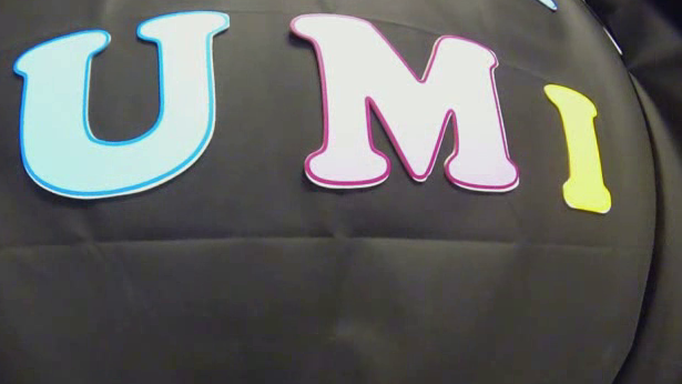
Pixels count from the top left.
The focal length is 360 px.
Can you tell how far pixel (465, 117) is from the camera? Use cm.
54.8

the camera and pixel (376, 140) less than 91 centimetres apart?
yes

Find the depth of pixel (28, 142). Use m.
0.358

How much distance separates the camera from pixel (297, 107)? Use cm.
47.0

